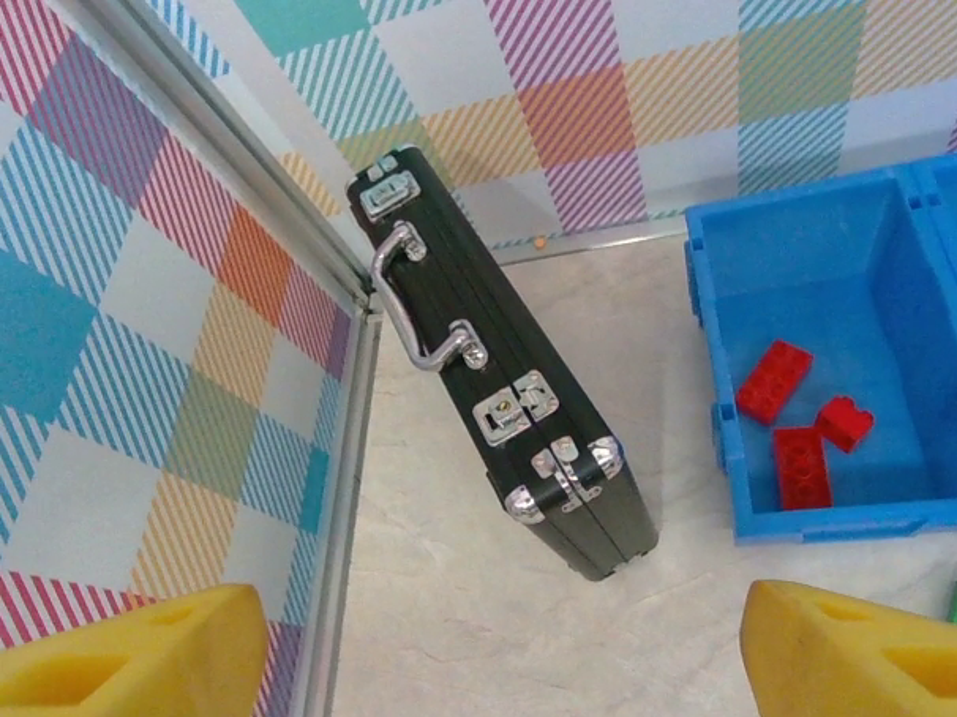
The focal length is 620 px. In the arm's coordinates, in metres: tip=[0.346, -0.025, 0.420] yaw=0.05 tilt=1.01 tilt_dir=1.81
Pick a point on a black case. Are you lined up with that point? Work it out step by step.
Black case: pixel (559, 474)
Where the gripper would land, going straight down: (671, 711)
Error right in the picture ≈ -0.025 m
Error up in the picture ≈ 0.095 m
Picture right, in the arm's axes = (cos(yaw), sin(yaw)) = (cos(0.05), sin(0.05)) = (0.999, 0.050)
Picture up, in the arm's axes = (-sin(yaw), cos(yaw)) = (-0.050, 0.999)
Move = error right × picture right + error up × picture up = -0.025 × (0.999, 0.050) + 0.095 × (-0.050, 0.999) = (-0.030, 0.094) m
New position = tip + move = (0.346, -0.025) + (-0.030, 0.094) = (0.316, 0.069) m
Length of the move = √((-0.030)² + 0.094²) = 0.099 m
Lined up (within 0.02 m)? 0.099 ≥ 0.02, so no
